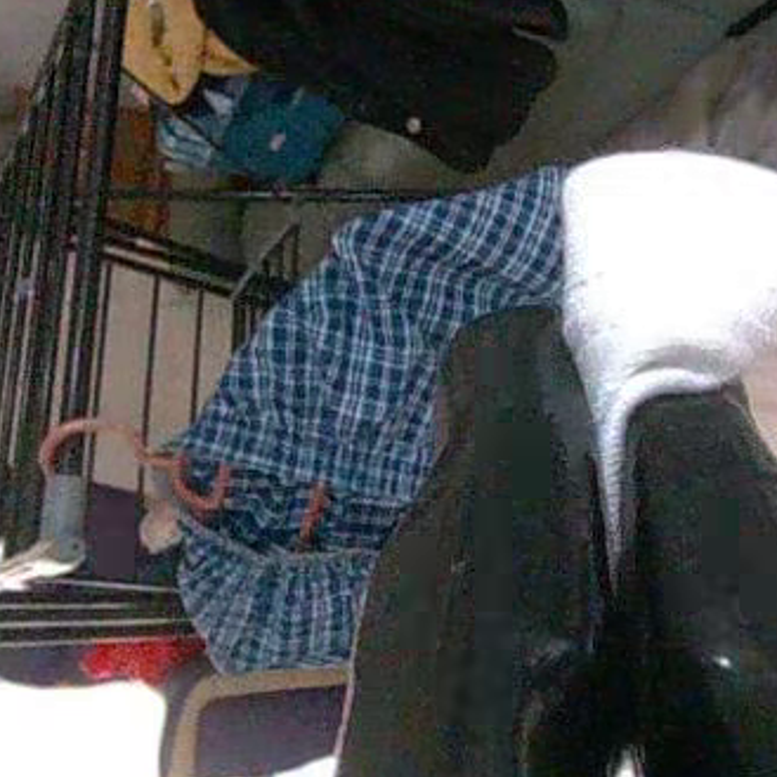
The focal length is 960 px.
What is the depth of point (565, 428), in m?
0.068
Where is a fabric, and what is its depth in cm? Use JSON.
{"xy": [168, 43], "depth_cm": 117.0}
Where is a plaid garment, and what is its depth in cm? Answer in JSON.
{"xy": [327, 393], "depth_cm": 64.6}
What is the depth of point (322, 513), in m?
0.687
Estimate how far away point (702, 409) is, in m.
0.070
